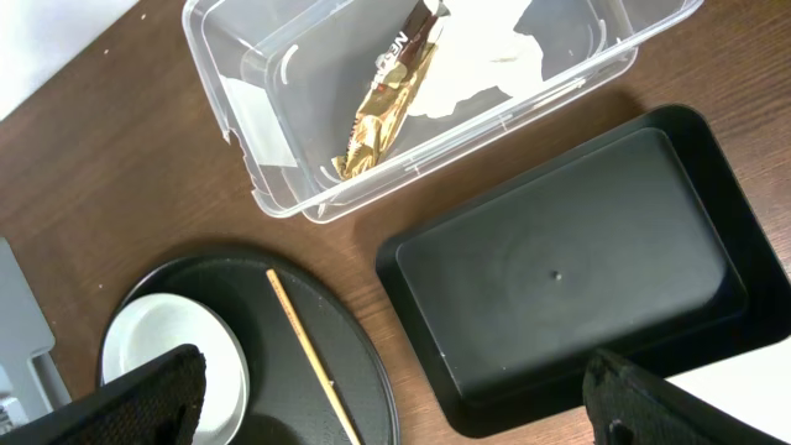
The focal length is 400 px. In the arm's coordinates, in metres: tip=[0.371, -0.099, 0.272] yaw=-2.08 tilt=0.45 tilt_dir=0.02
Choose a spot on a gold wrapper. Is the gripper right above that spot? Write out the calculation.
Gold wrapper: at (404, 62)
Spot straight below the gripper: (465, 248)
Offset right in the image ~ -0.044 m
Offset up in the image ~ 0.146 m
Image right, in the arm's axes = (cos(yaw), sin(yaw)) = (cos(-2.08), sin(-2.08)) = (-0.487, -0.873)
Image up, in the arm's axes = (-sin(yaw), cos(yaw)) = (0.873, -0.487)
Move = offset right * image right + offset up * image up = -0.044 * (-0.487, -0.873) + 0.146 * (0.873, -0.487) = (0.149, -0.033) m
Goal = tip + move = (0.371, -0.099) + (0.149, -0.033) = (0.520, -0.132) m
Length of the move = sqrt(0.149**2 + (-0.033)**2) = 0.153 m
Lined up (within 0.02 m)? 0.153 >= 0.02, so no
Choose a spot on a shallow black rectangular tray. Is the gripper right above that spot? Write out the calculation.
Shallow black rectangular tray: at (608, 255)
Spot straight below the gripper: (465, 248)
Offset right in the image ~ 0.119 m
Offset up in the image ~ -0.001 m
Image right, in the arm's axes = (cos(yaw), sin(yaw)) = (cos(-2.08), sin(-2.08)) = (-0.487, -0.873)
Image up, in the arm's axes = (-sin(yaw), cos(yaw)) = (0.873, -0.487)
Move = offset right * image right + offset up * image up = 0.119 * (-0.487, -0.873) + (-0.001) * (0.873, -0.487) = (-0.059, -0.103) m
Goal = tip + move = (0.371, -0.099) + (-0.059, -0.103) = (0.312, -0.202) m
Length of the move = sqrt((-0.059)**2 + (-0.103)**2) = 0.119 m
Lined up (within 0.02 m)? 0.119 >= 0.02, so no
